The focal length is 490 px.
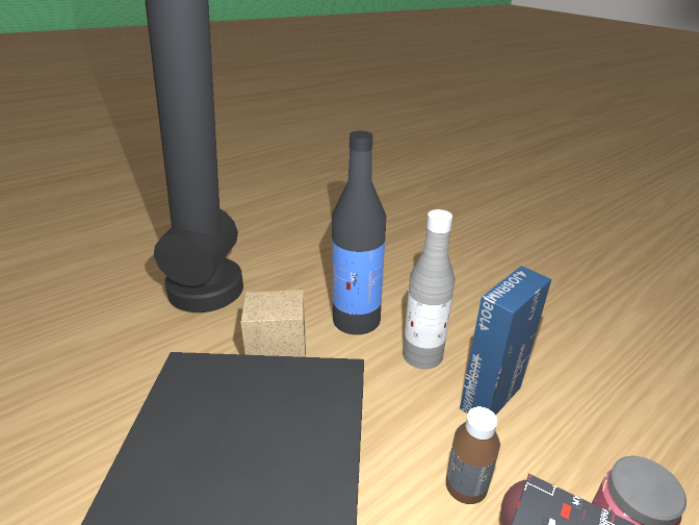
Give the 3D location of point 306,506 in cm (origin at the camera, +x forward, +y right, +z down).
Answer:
(46.6, -4.0, 22.8)

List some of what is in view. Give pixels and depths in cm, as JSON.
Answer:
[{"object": "box", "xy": [503, 340], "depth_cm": 53.9}, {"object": "bottle", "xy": [430, 296], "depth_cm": 62.9}]

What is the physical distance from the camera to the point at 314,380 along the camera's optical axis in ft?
1.958

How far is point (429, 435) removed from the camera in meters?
0.605

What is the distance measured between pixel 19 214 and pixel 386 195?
0.775 m

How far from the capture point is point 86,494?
54.8cm

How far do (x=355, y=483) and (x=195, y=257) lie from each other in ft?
1.373

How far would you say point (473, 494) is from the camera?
0.520 m

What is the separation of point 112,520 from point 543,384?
20.91 inches

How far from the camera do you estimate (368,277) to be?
2.310 ft

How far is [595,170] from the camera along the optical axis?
132.9cm

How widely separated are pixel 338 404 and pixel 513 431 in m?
0.228

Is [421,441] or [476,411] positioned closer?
[476,411]

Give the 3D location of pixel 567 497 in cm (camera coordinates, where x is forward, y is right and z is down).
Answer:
(33.9, 15.3, 16.5)

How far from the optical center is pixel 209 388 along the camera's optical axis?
588 millimetres

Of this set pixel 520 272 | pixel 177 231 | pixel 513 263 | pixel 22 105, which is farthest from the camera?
pixel 22 105

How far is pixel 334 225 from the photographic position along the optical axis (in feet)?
2.228

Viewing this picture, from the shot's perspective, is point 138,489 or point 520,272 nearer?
point 138,489
